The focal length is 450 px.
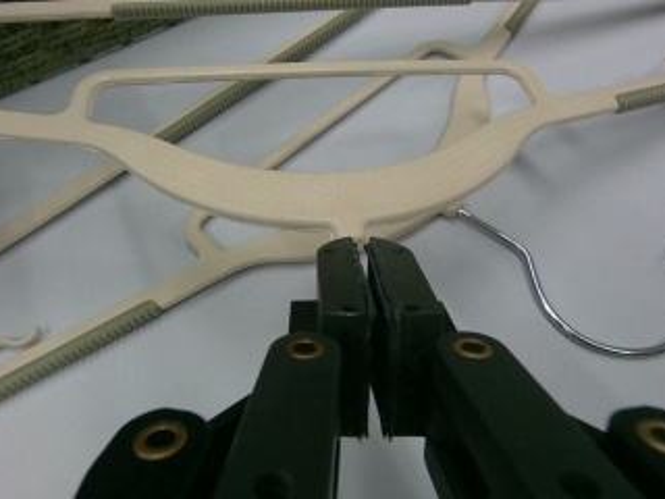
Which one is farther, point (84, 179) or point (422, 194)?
point (84, 179)

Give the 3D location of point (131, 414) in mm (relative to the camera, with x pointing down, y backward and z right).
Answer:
(50, -134, -61)

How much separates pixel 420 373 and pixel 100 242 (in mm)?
147

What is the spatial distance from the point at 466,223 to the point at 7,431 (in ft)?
0.54

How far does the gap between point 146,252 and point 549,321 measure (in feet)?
0.46

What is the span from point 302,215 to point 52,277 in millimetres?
123

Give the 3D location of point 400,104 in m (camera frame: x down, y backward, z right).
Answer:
(-0.063, -0.198, 0.029)

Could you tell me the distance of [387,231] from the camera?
15.9cm

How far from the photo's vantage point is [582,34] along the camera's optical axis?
0.687 feet

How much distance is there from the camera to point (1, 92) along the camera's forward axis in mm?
239

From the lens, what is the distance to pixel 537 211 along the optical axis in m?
0.16

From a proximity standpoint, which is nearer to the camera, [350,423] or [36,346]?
[350,423]

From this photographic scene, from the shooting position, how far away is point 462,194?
0.11 m

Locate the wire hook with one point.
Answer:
(626, 352)

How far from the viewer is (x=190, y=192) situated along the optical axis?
99mm

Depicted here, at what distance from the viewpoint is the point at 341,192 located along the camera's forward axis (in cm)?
10.2

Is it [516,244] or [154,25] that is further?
[154,25]

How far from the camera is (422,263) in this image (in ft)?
0.50
